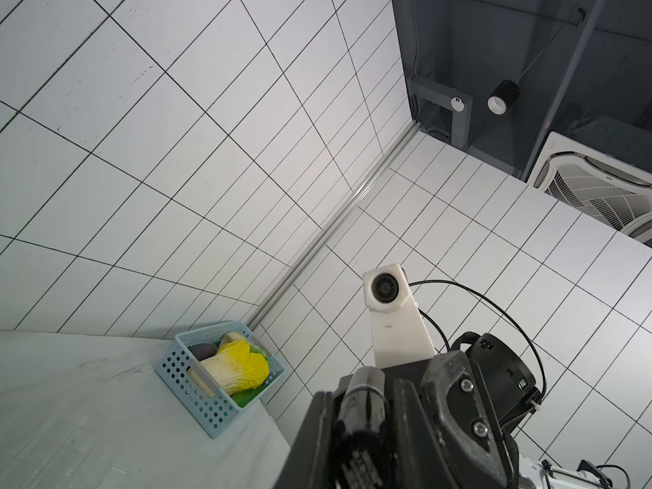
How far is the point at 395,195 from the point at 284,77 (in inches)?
19.28

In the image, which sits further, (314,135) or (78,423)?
(314,135)

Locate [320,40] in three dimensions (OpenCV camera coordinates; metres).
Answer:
(-0.009, -0.414, 0.600)

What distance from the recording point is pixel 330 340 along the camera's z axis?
82.7 cm

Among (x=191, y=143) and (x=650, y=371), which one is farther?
(x=650, y=371)

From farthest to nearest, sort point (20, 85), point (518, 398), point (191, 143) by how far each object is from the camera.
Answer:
1. point (191, 143)
2. point (20, 85)
3. point (518, 398)

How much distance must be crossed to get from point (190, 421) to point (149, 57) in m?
0.599

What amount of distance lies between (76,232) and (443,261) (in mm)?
819

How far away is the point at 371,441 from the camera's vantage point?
0.215ft

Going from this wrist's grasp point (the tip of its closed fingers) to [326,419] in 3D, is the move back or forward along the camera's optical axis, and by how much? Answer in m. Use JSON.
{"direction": "back", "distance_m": 0.025}

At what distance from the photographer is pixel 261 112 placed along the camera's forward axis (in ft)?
1.935

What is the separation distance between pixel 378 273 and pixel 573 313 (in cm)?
77.3

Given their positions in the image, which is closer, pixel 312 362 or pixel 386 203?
pixel 312 362

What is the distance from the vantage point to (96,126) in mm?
428

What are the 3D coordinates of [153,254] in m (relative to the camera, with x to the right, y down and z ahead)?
(-0.349, 0.020, 0.589)

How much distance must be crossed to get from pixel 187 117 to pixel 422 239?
66.5 centimetres

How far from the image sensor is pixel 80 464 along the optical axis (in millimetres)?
389

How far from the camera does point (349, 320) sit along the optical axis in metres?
0.826

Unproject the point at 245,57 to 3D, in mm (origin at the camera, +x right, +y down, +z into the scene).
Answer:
(-145, -320, 515)

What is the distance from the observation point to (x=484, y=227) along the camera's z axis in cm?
78.4

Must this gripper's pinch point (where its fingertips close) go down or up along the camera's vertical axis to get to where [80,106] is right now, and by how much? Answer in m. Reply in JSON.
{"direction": "up", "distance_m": 0.228}

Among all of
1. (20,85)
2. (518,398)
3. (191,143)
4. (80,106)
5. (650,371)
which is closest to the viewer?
(518,398)

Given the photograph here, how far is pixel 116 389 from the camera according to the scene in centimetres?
50.8

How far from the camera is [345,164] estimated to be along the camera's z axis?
34.32 inches

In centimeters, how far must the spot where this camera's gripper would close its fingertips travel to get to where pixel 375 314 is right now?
9.3

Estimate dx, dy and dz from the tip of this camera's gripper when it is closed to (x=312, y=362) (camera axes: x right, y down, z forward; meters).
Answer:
(-0.042, 0.282, 0.731)

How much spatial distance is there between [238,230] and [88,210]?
11.30 inches
